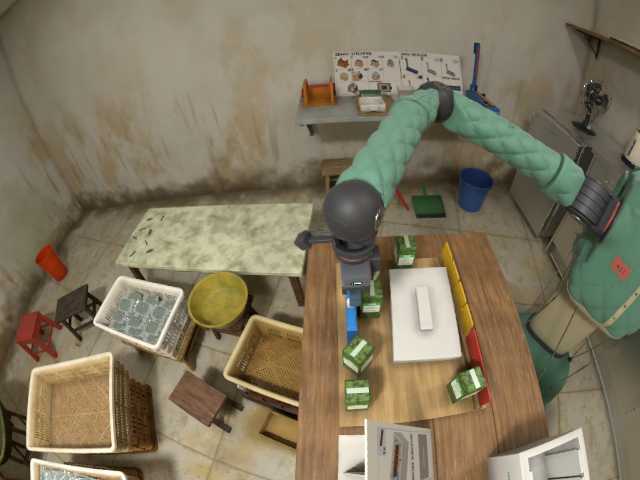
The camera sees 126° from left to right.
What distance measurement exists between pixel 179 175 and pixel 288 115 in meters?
1.149

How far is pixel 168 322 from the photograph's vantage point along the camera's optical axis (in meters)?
1.191

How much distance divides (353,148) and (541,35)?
177.5cm

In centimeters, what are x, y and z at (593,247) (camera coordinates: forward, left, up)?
(61.4, -83.7, -2.3)

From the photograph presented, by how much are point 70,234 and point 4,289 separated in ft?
3.445

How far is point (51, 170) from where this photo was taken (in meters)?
2.121

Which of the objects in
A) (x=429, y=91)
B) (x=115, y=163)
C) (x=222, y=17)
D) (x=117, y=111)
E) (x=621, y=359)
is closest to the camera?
(x=429, y=91)

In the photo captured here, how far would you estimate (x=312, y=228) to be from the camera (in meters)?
2.103

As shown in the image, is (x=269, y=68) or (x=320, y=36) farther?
(x=269, y=68)

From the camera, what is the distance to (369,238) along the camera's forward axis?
42.5cm

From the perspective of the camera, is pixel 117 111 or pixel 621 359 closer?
pixel 621 359

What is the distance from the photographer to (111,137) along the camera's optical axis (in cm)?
202.6

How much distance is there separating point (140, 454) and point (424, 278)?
1.662m

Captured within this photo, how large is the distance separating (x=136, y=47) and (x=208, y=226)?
1.477m

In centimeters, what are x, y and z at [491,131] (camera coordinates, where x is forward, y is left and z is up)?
(61.5, -43.4, 27.5)

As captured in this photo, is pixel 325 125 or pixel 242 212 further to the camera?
pixel 325 125

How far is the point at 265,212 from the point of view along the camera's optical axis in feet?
5.633

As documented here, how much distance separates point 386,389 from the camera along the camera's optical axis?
1.846 ft

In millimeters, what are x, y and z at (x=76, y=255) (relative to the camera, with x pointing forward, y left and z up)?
(2166, 2396, -153)

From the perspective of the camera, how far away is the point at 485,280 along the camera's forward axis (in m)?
0.729

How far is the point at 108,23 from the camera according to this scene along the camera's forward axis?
4.267 feet

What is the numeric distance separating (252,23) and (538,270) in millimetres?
2532

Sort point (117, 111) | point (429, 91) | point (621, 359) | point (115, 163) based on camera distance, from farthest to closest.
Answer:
point (115, 163) > point (117, 111) > point (621, 359) > point (429, 91)
